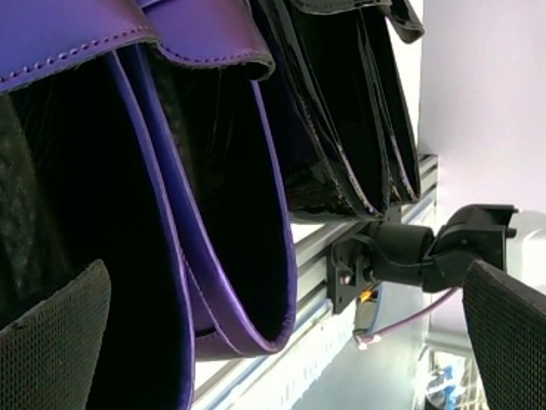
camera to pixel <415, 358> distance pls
Its depth is about 87.0 centimetres.
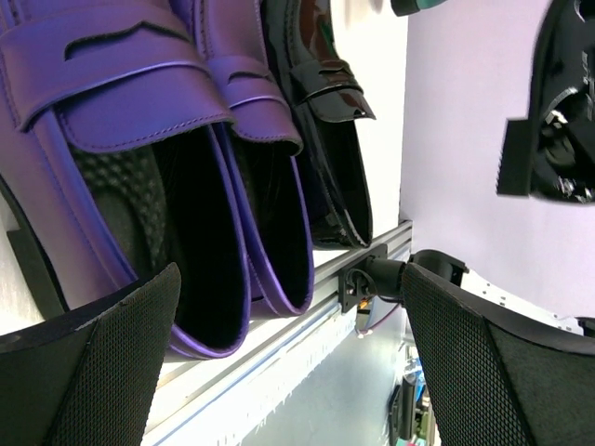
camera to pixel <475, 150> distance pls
Its depth is about 78.1 centimetres.
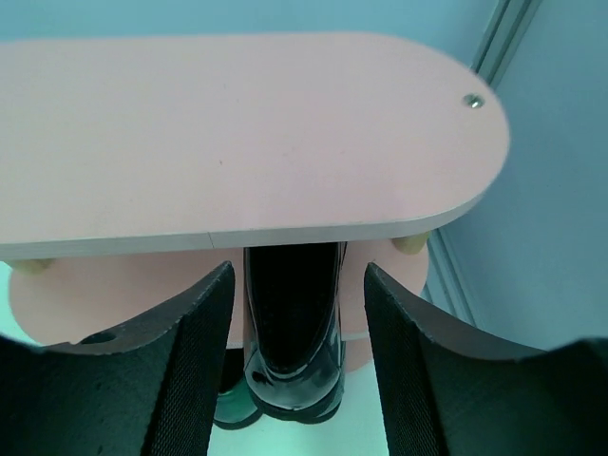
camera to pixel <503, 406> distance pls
Its depth is about 5.2 centimetres.
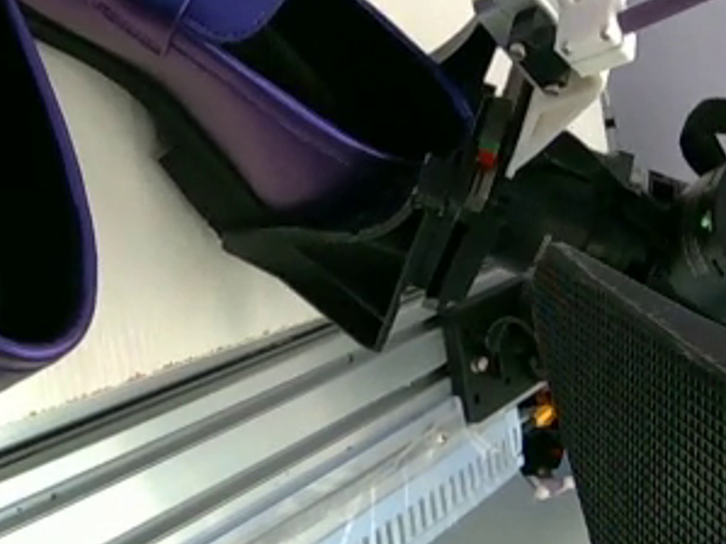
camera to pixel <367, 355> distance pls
Its depth is about 52.0 centimetres.
